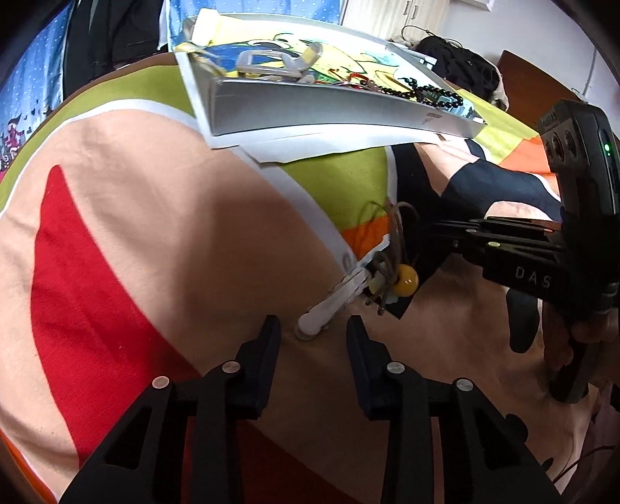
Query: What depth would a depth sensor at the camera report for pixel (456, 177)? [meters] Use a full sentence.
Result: The distance from the camera to pixel (456, 177) comes out to 0.197 m.
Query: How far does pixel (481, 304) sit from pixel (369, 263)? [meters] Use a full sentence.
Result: The direct distance between pixel (369, 263) and pixel (481, 304) works out to 0.113 m.
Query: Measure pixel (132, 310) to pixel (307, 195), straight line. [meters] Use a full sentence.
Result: The estimated distance from pixel (307, 195) to pixel (132, 310) is 0.107 m.
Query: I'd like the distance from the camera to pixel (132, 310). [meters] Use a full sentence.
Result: Pixel (132, 310) appears at a camera distance of 0.081 m.
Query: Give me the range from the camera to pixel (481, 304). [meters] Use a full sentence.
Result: The depth of pixel (481, 304) is 0.155 m.
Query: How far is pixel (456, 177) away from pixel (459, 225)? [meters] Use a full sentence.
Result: The straight-line distance between pixel (456, 177) and pixel (459, 225) is 0.108 m.
